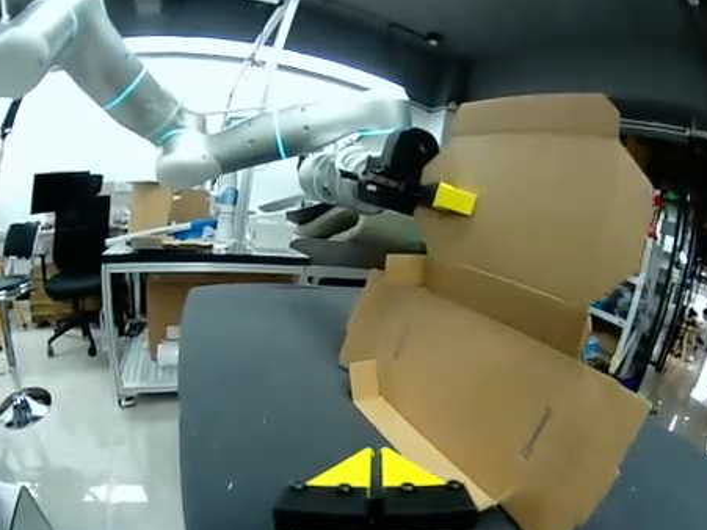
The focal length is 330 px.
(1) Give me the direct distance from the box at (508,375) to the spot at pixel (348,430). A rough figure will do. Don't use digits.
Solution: seventeen centimetres
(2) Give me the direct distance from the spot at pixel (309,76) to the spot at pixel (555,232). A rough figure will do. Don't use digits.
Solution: three hundred fifty-nine centimetres
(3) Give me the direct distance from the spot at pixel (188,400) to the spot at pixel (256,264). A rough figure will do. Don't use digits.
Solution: one hundred fifteen centimetres
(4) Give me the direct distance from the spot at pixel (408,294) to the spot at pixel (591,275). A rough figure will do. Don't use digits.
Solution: twenty-one centimetres
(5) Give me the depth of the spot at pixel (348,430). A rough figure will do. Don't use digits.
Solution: thirty centimetres
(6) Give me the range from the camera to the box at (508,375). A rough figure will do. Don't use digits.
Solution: twenty-four centimetres
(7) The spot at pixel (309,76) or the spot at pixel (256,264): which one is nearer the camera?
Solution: the spot at pixel (256,264)
